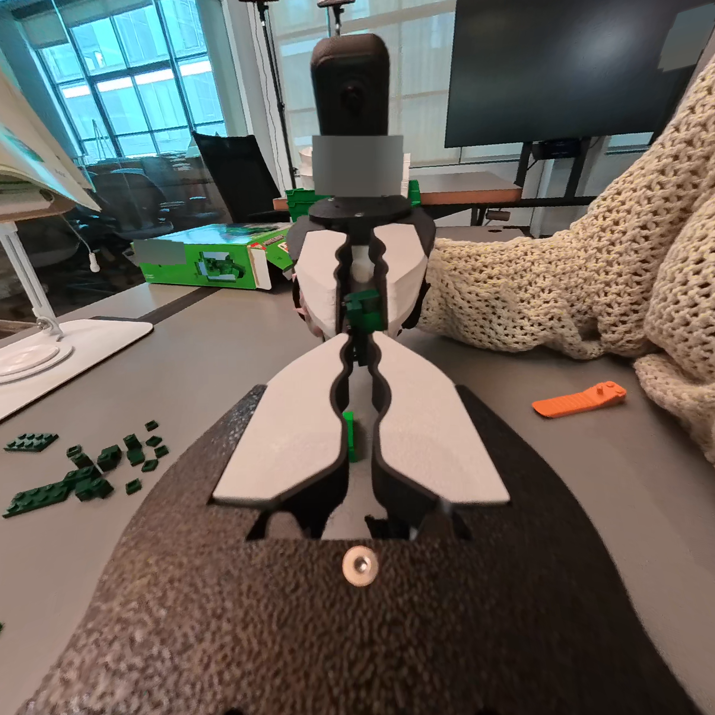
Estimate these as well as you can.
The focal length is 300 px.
Q1. Tell me the distance from the camera to the spot at (338, 481). [mm] Leave out the unit.
A1. 73

Q2. How far away does the spot at (431, 240) sit from the point where this was shot (mm)? Leave out the unit.
A2. 174

Q3. Tell me if the spot at (11, 35) is nearer to the camera than 2000 mm.
A3. no

Q4. Need the closer of the spot at (462, 287) and the spot at (523, 493) to the camera.
A4. spot at (523, 493)

Q5. The spot at (542, 398): more than 600 mm from the lens or not?
A5. no

Q6. Looking at this photo, what's the depth of the spot at (8, 479) (mm)? Leave out the unit.
A6. 213

Q7. I need the actual distance from the spot at (11, 35) to the spot at (338, 481), not the on-screen one. [mm] Leave out the unit.
A7. 7393

Q8. I want to know how far the spot at (431, 240) is from the spot at (8, 479). [mm] Leave out the unit.
A8. 332

